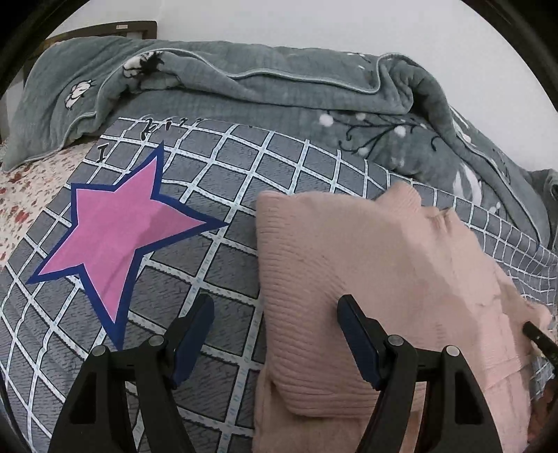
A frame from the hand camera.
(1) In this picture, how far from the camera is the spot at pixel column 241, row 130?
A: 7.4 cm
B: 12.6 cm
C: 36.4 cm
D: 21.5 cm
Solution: D
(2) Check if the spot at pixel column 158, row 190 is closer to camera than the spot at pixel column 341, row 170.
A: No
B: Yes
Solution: B
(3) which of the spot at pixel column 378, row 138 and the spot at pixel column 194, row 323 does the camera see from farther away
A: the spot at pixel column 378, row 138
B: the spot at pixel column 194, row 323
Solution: A
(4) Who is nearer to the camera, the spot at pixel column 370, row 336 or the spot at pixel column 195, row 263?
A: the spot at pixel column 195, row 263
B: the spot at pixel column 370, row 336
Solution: B
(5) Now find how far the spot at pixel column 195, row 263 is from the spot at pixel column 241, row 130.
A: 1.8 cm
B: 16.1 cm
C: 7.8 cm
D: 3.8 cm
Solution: B
